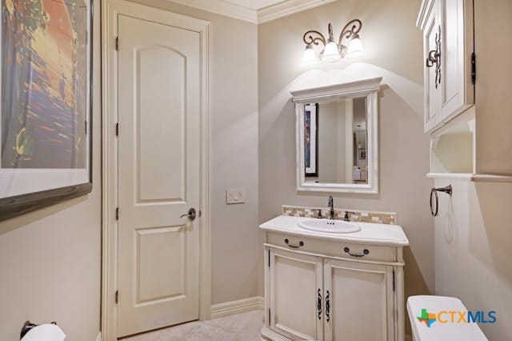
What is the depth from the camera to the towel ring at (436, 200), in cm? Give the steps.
Opposite edges: (435, 187), (435, 217)
Real size across the line of sight ≈ 17.0 cm
Apparent size = 217 − 187 = 30 px
Focal length ≈ 270 px
Depth = focal length × real size / apparent size = 270 × 17.0 / 30 = 153.0 cm
